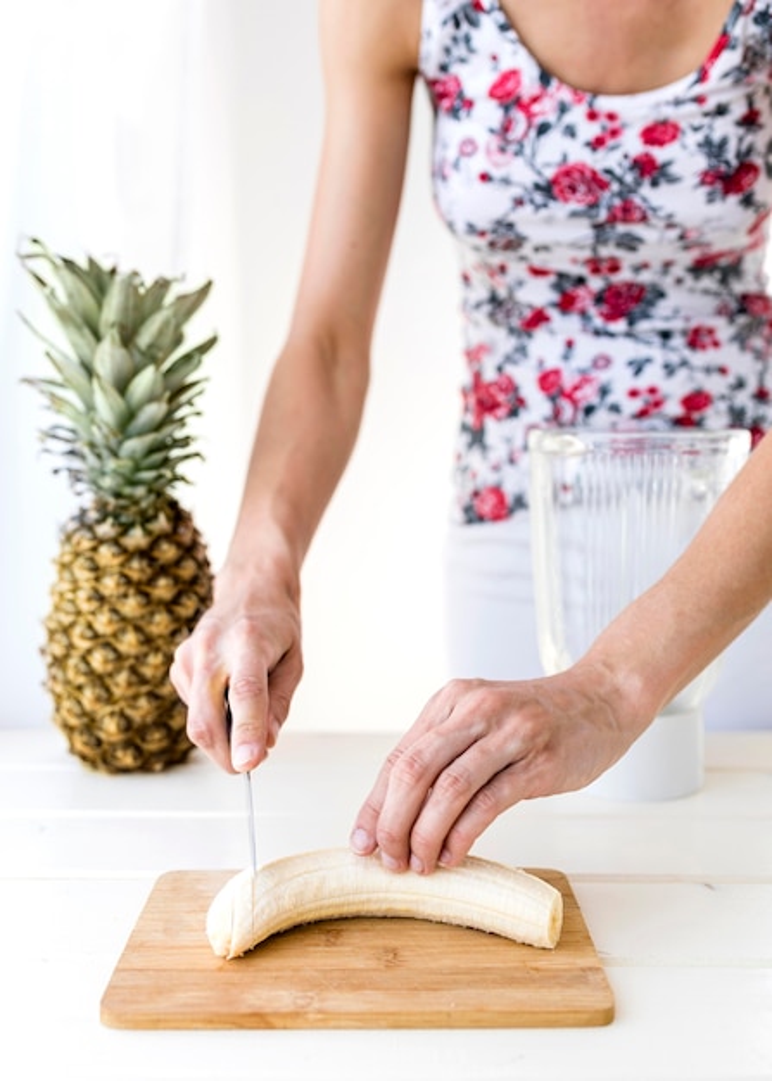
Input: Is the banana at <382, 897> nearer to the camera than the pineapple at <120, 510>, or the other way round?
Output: the banana
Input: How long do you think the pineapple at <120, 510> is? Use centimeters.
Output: about 30.5 centimeters
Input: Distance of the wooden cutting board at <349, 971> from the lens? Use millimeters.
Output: about 1073 millimeters
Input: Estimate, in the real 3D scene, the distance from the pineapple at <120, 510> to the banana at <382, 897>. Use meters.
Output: about 0.403 meters
